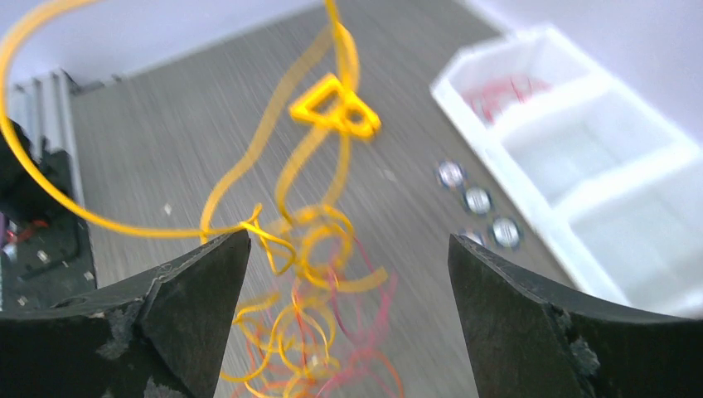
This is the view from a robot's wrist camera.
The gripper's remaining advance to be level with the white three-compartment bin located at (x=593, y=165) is 242 millimeters.
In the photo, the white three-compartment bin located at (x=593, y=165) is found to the right of the gripper.
